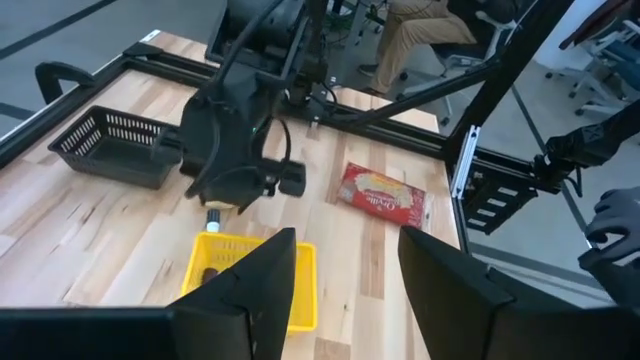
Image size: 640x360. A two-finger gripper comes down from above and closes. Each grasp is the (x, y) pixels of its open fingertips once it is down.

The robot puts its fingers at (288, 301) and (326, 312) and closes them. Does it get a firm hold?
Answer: Yes

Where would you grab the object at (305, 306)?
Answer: [[296, 291], [318, 295]]

